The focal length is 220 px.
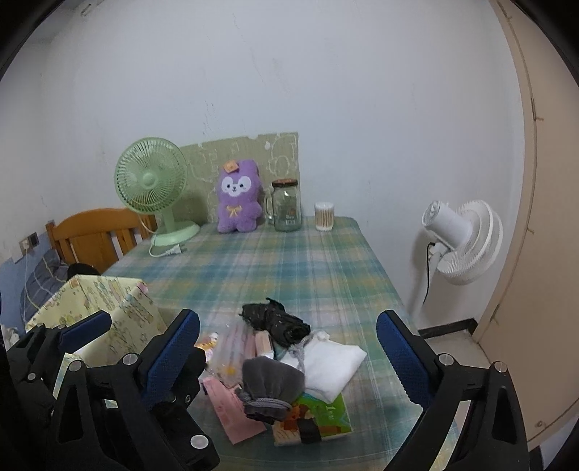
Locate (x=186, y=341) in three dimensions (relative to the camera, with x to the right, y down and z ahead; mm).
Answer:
(-48, 43, 91)

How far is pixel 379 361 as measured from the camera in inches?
9.22

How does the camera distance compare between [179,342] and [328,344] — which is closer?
[179,342]

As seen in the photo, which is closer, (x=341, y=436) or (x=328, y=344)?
(x=341, y=436)

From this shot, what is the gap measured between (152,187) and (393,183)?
72.6cm

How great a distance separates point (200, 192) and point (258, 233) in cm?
27.2

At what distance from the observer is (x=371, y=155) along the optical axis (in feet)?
2.055

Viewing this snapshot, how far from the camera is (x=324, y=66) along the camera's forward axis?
0.503m

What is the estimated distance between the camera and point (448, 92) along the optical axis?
484 millimetres

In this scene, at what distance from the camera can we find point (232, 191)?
609mm

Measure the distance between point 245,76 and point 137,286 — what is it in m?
0.648

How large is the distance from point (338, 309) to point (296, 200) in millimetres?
357

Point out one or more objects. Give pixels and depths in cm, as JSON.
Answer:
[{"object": "pink packet", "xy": [227, 405], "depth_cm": 18.5}, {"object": "plaid table", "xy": [290, 260], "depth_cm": 47.8}, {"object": "green picture booklet", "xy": [325, 416], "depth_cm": 15.8}]

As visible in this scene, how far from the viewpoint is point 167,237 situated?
23.94 inches

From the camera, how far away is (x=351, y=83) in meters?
0.525

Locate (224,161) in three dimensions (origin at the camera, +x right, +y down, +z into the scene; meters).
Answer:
(-0.202, -0.280, 0.655)

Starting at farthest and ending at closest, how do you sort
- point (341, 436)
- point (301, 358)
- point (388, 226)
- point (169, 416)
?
point (388, 226) → point (301, 358) → point (341, 436) → point (169, 416)

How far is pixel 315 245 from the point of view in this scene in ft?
1.761
